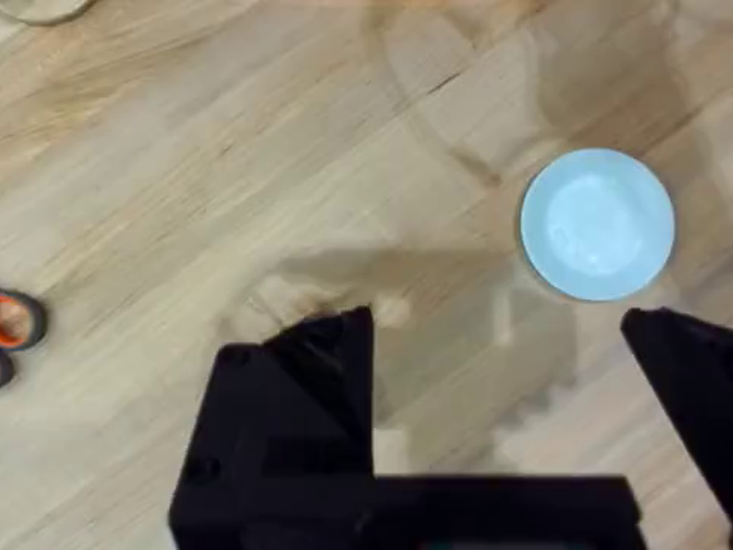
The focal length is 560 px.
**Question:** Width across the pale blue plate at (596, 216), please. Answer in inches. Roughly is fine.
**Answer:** About 4 inches.

